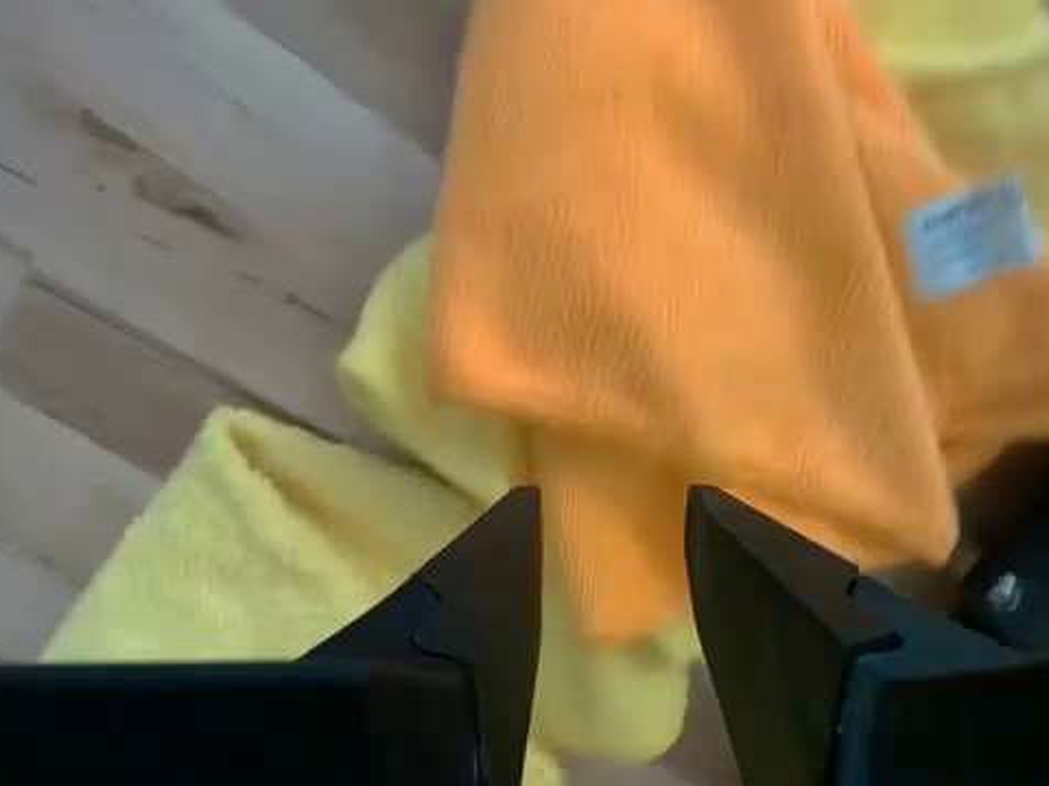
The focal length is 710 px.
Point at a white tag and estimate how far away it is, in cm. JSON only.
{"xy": [969, 232], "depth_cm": 16.5}
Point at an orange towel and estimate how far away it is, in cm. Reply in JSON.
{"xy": [682, 319], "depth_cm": 15.4}
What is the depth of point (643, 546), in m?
0.18
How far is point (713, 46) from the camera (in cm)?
15.0
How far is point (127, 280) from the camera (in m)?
0.21
